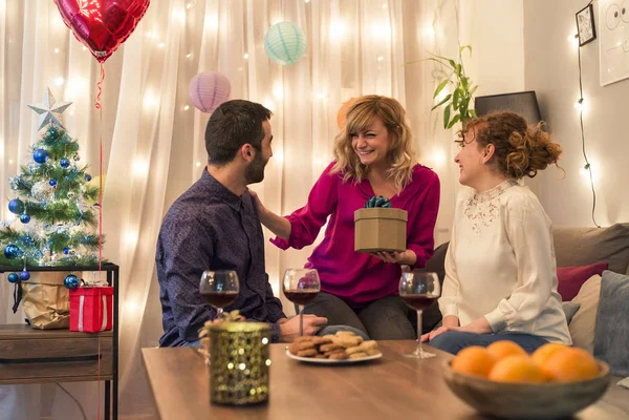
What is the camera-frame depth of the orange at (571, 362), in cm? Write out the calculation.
Opposite edges: (543, 367), (597, 361)
Physical span parallel to the image plane: about 7.1 cm
Apparent span = sqrt((597 - 543)^2 + (367 - 361)^2) = 54 px
Focal length: about 710 px
Depth = focal length * physical span / apparent span = 710 * 7.1 / 54 = 93.4 cm
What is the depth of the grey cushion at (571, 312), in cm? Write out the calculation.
Opposite edges: (568, 301), (568, 324)
Physical span parallel to the image plane: about 8.5 cm
Apparent span = 324 - 301 = 23 px
Depth = focal length * physical span / apparent span = 710 * 8.5 / 23 = 262.4 cm
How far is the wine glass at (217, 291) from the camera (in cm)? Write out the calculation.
Opposite edges: (219, 270), (219, 317)
Physical span parallel to the image plane: about 10.0 cm
Apparent span = 317 - 270 = 47 px
Depth = focal length * physical span / apparent span = 710 * 10.0 / 47 = 151.1 cm
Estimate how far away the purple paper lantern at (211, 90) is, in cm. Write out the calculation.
Opposite edges: (188, 92), (230, 92)
Physical span parallel to the image plane: about 19.9 cm
Apparent span = 230 - 188 = 42 px
Depth = focal length * physical span / apparent span = 710 * 19.9 / 42 = 336.4 cm
